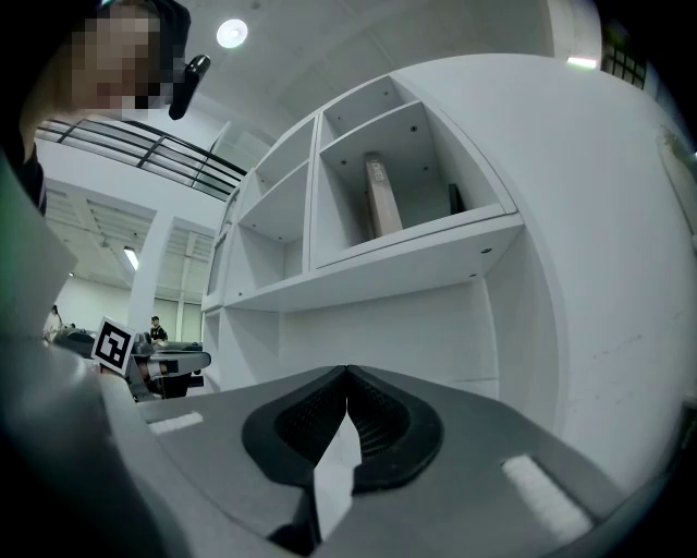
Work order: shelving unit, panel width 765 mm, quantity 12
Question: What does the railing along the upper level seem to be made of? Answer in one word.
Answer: Metal

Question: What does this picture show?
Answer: A wide-angle view from a gripper facing a mostly empty white shelving unit in a large indoor space, with a person at the upper left and a black-and-white square marker on the left.

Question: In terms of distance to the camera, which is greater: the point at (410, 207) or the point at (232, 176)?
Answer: The point at (232, 176) is further.

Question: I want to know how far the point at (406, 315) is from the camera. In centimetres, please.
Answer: Looks like 41.3 centimetres.

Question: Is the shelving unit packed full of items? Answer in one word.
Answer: No

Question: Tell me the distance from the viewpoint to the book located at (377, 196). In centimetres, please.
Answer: Estimated at 30.2 centimetres.

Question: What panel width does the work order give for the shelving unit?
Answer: 765 mm

